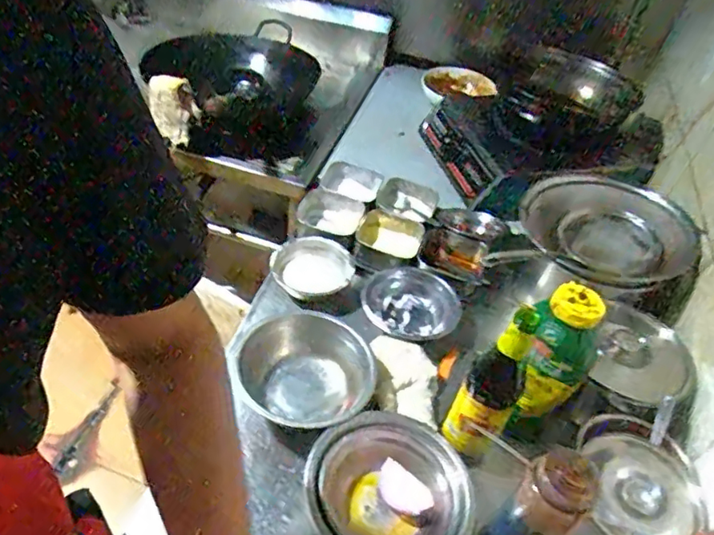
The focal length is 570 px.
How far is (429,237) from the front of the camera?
3.481 feet

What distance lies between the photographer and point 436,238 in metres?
1.059

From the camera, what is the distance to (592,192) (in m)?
1.013

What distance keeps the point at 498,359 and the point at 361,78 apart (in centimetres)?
119.9

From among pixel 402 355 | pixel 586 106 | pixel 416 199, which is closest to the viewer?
pixel 402 355

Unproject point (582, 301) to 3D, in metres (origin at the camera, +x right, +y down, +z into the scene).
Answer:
(0.249, 0.038, 0.653)

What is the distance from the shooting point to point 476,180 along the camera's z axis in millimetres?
1237

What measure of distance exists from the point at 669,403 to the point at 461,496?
0.285m

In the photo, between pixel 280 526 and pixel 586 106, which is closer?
pixel 280 526

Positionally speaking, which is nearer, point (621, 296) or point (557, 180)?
point (621, 296)

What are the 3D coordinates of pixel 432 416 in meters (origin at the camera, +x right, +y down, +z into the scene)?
(0.101, 0.202, 0.782)

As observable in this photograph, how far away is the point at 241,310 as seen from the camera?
0.843m

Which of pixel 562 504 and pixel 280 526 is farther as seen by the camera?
pixel 280 526

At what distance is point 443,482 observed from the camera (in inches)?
26.14

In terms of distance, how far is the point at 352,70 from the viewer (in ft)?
5.842

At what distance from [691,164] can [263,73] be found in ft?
3.432

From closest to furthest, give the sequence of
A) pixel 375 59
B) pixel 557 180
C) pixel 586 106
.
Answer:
pixel 557 180, pixel 586 106, pixel 375 59

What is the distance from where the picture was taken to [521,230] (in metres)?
1.099

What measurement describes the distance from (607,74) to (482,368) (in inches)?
30.14

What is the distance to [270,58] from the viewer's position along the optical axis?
5.221 ft

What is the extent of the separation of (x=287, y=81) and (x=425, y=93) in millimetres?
383

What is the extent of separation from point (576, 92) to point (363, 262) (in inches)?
27.90

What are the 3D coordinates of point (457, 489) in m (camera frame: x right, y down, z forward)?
(0.113, 0.252, 0.654)
